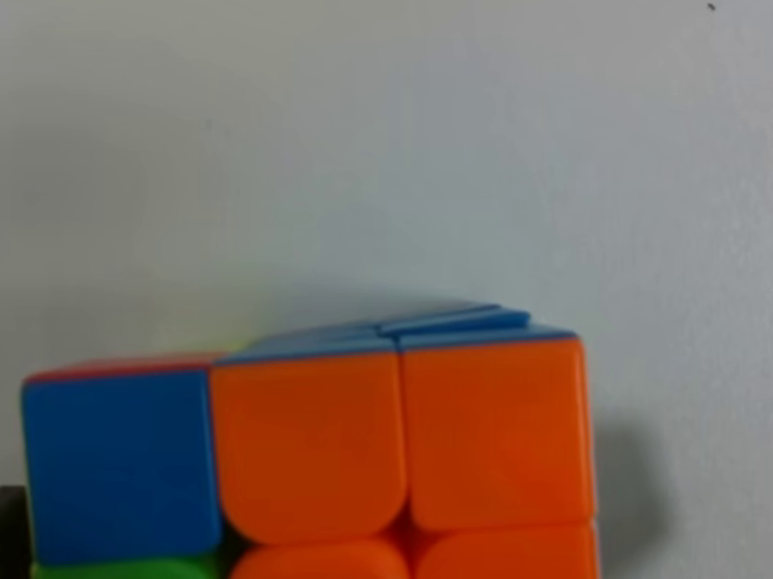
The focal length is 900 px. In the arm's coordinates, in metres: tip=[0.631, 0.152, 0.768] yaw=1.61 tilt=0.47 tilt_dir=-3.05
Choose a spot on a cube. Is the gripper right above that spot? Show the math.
Cube: at (402, 481)
Where the gripper would land: (419, 542)
Error right in the image ≈ -0.002 m
Error up in the image ≈ 0.012 m
Image right, in the arm's axes = (cos(yaw), sin(yaw)) = (cos(1.61), sin(1.61)) = (-0.039, 0.999)
Image up, in the arm's axes = (-sin(yaw), cos(yaw)) = (-0.999, -0.039)
Move = error right × image right + error up × image up = -0.002 × (-0.039, 0.999) + 0.012 × (-0.999, -0.039) = (-0.012, -0.002) m
Goal = tip + move = (0.631, 0.152) + (-0.012, -0.002) = (0.619, 0.150) m
Distance to move = √((-0.012)² + (-0.002)²) = 0.012 m
Lined up (within 0.02 m)? 0.012 < 0.02, so yes
